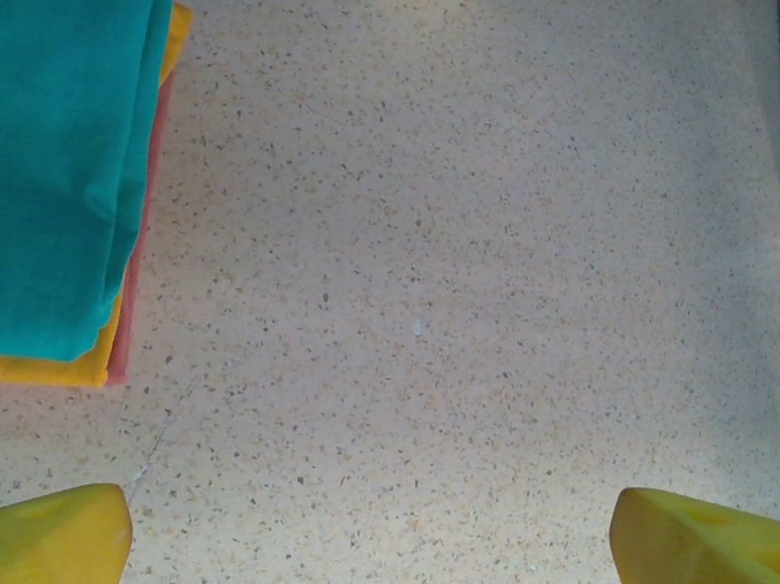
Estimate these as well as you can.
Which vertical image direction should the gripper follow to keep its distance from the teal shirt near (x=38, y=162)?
down
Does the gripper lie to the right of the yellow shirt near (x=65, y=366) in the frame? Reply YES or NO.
YES
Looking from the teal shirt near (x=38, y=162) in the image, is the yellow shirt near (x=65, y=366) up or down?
down
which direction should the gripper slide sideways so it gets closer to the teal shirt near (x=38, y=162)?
left
